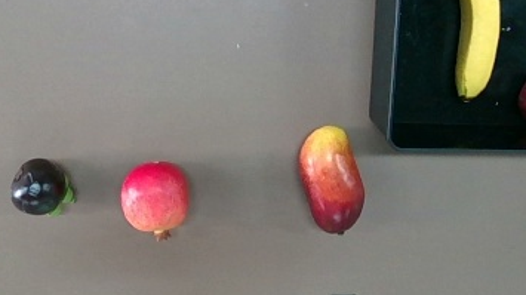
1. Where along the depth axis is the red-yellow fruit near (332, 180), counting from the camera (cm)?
61.9 centimeters
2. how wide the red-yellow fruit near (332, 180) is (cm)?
6.2 centimeters
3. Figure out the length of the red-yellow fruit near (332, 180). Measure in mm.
115 millimeters
